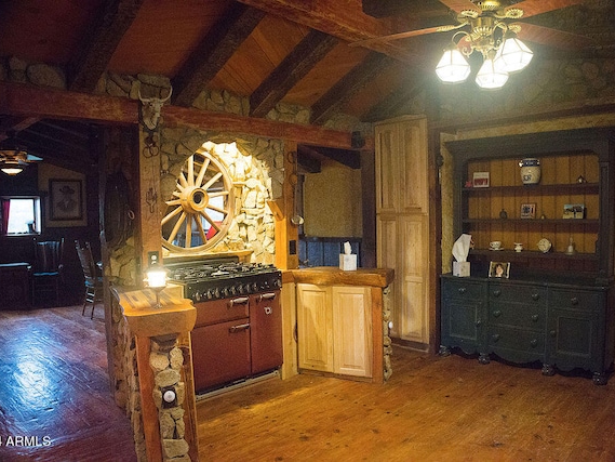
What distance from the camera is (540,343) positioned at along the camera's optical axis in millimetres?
4749

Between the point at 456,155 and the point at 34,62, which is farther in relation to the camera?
the point at 456,155

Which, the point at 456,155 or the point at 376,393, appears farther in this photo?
the point at 456,155

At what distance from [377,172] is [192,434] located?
140 inches

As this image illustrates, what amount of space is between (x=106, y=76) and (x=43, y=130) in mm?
3855

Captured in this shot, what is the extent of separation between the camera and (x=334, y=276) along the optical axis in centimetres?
470

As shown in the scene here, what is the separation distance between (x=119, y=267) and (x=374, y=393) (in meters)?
2.36

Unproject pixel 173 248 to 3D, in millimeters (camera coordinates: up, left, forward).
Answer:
(-162, 1250, 4885)

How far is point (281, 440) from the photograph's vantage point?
3.54m

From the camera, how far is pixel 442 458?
324 centimetres

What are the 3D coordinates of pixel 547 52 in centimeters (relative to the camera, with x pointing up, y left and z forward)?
(154, -207, 447)

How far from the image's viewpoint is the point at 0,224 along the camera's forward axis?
899cm

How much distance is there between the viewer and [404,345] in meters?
5.74

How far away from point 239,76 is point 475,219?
2.79m

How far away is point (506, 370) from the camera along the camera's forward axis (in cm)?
489

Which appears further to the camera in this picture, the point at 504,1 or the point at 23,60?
the point at 23,60

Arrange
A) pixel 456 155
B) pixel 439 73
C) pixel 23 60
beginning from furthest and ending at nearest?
1. pixel 456 155
2. pixel 23 60
3. pixel 439 73

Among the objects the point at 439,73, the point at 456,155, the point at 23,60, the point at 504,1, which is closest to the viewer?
the point at 504,1

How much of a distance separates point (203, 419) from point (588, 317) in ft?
10.9

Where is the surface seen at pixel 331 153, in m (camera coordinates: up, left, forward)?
(1.03, -0.31, 6.89)

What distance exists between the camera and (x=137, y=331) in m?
2.88

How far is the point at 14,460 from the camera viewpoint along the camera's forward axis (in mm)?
3401

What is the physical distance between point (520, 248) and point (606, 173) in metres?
1.07
